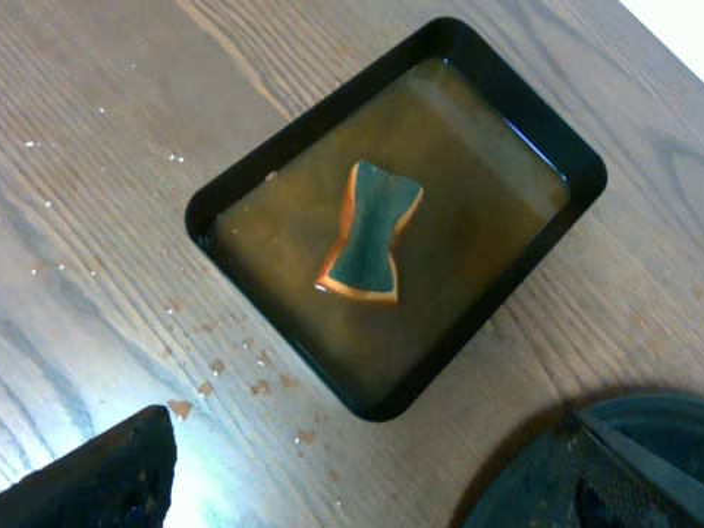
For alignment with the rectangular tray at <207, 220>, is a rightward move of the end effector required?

no

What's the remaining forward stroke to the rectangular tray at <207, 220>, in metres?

around 0.234 metres

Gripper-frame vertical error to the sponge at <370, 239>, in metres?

down: 0.054 metres

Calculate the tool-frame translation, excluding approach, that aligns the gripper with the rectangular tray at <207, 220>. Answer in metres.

left: 0.107 metres / down: 0.044 metres

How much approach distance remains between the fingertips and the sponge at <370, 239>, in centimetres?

around 22.5 centimetres

